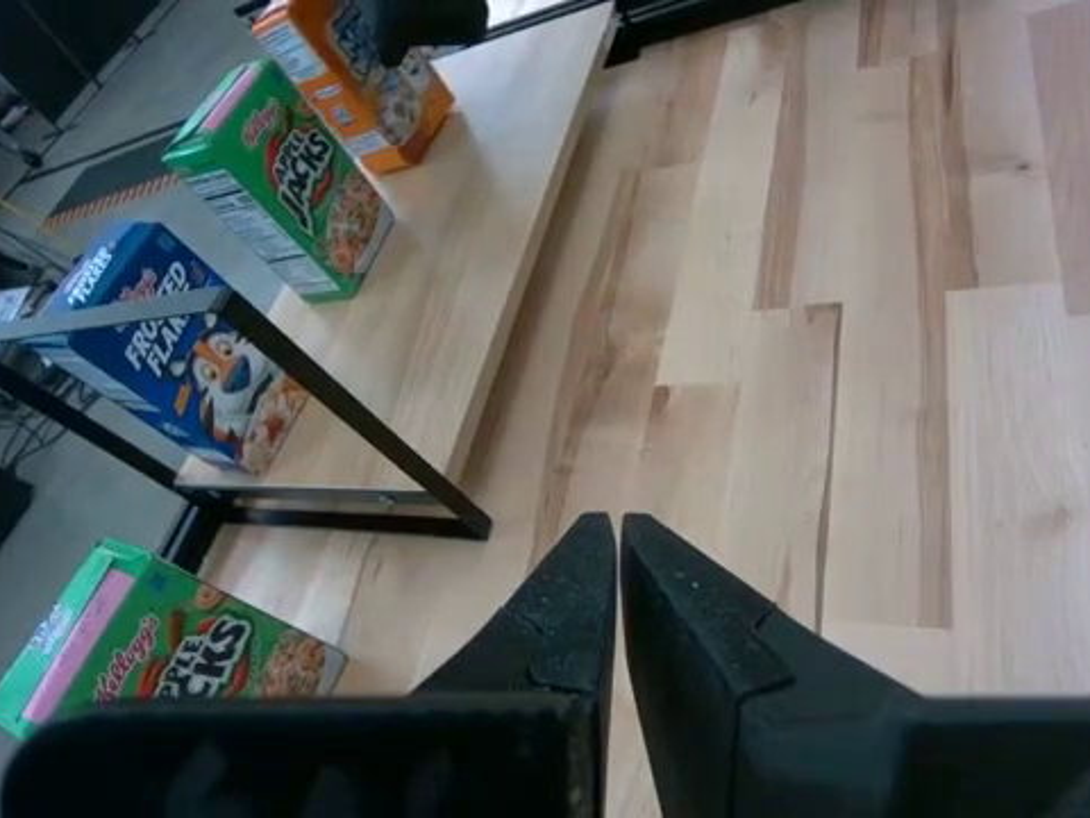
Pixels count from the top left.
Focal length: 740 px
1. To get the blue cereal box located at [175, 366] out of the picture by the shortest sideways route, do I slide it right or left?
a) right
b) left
b) left
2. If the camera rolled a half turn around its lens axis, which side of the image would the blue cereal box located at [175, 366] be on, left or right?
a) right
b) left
a) right
